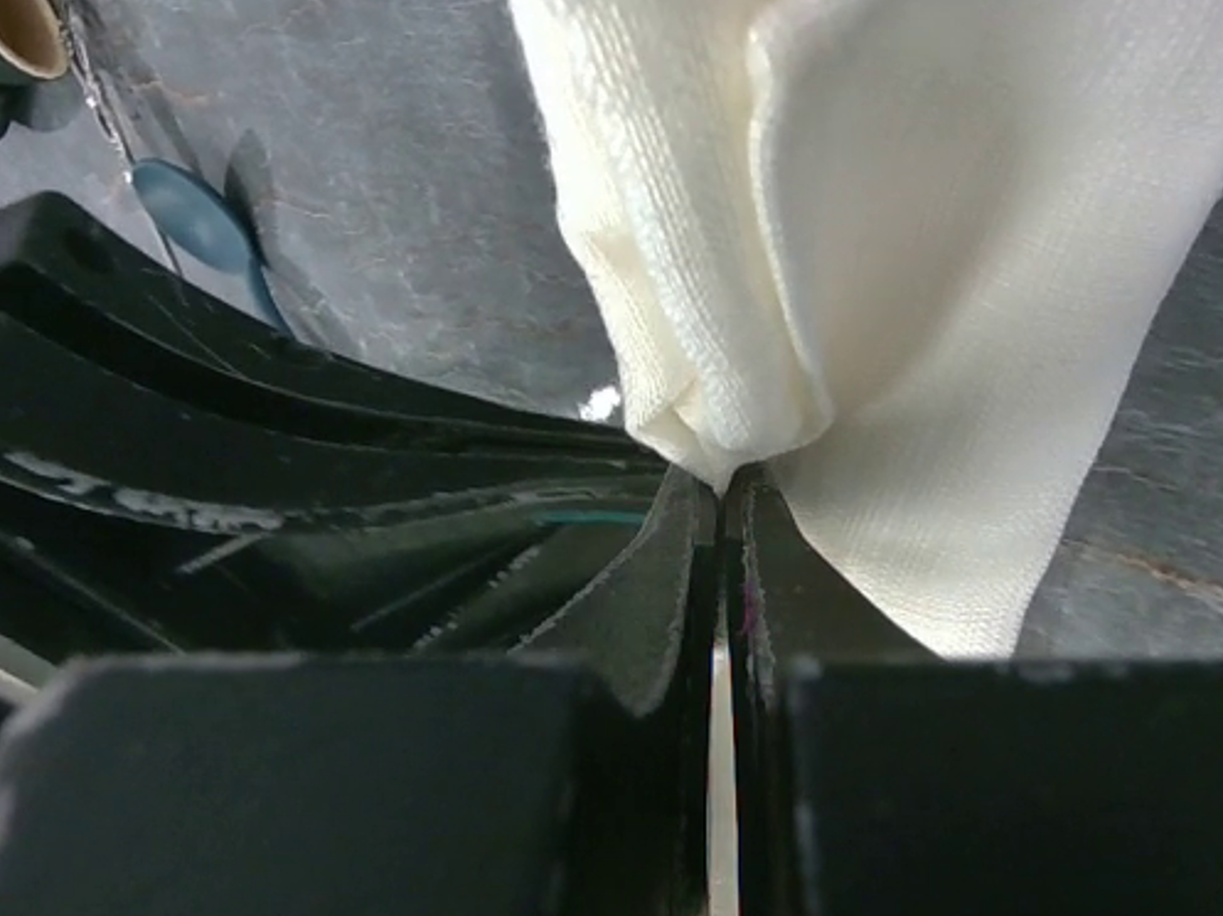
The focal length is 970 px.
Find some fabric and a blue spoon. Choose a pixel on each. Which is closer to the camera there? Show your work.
Fabric: pixel (899, 35), depth ≈ 10.9 cm
Blue spoon: pixel (183, 205), depth ≈ 29.7 cm
Comparison: 10.9 < 29.7
Answer: fabric
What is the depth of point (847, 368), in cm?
12.8
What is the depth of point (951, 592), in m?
0.145
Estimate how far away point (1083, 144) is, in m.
0.114
